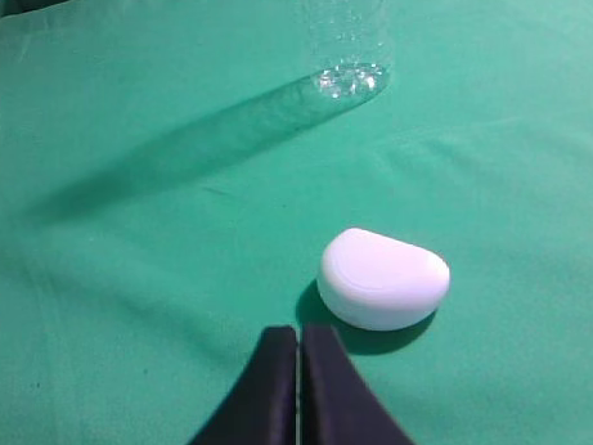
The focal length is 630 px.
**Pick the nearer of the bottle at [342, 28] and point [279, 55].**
The bottle at [342, 28] is nearer the lens.

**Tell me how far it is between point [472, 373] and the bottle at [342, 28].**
234 mm or so.

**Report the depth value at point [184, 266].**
Roughly 345 mm from the viewpoint.

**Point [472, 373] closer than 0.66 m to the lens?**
yes

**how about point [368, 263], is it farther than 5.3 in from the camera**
yes

